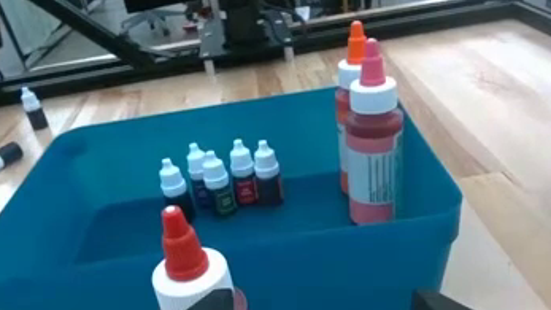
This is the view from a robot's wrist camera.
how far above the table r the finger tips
13.2 cm

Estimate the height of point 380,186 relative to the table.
3.8 cm

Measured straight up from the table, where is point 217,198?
2.1 cm

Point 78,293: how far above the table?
5.7 cm

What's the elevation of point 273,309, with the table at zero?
2.3 cm

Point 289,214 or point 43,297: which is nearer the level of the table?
point 289,214

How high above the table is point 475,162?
0.0 cm

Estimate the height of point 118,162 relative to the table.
4.0 cm

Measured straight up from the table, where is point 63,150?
6.2 cm

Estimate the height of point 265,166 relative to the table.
3.6 cm

